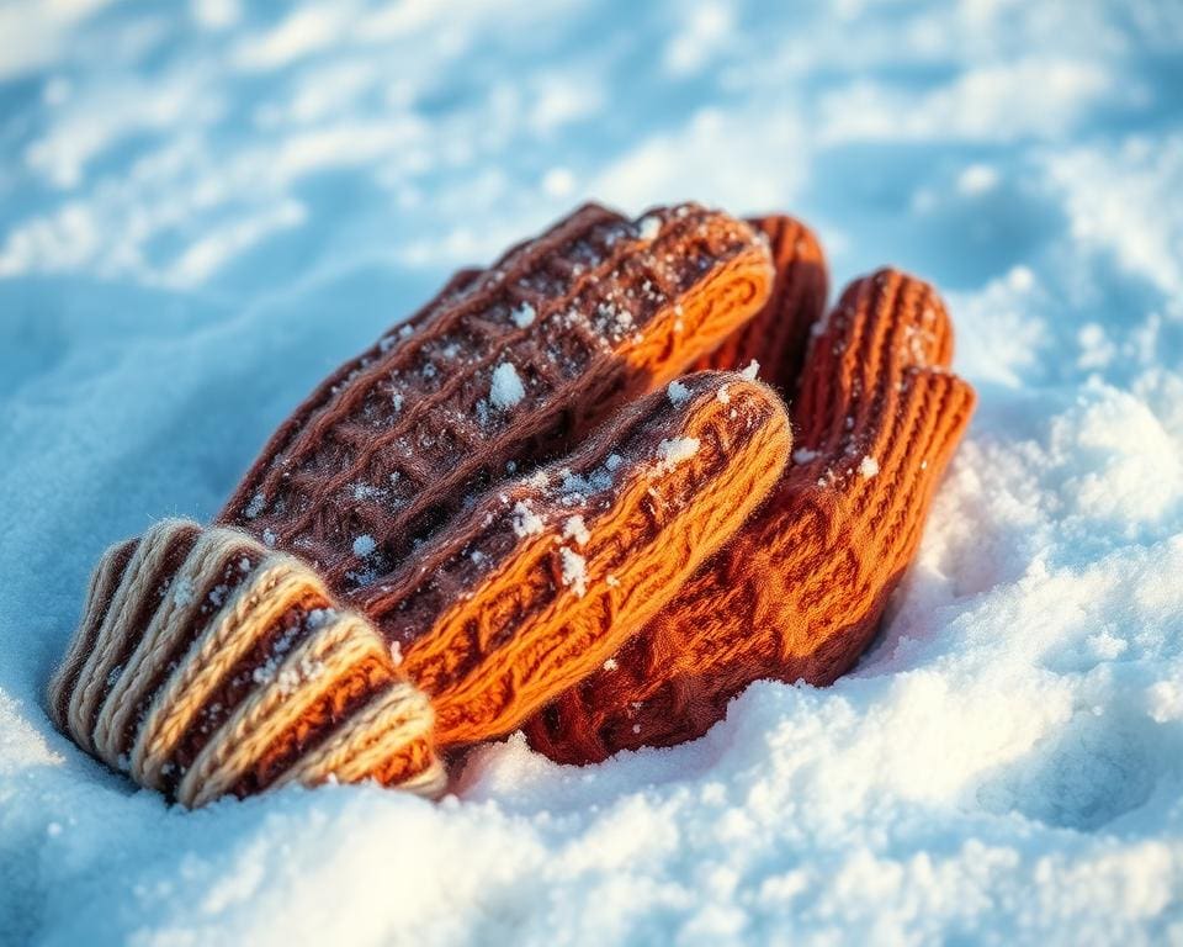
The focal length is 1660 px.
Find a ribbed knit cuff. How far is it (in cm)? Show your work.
Pixel: (233, 675)
Opposite edges: (81, 627), (429, 737)
Size in the image = √((429 - 81)² + (737 - 627)²) = 365 px
Physical size ≈ 10.0 cm
Depth = focal length · physical size / size in the image = 1660 · 10.0 / 365 = 45.5 cm
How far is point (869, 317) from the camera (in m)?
0.602
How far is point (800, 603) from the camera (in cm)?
50.7
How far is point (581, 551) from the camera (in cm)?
47.3
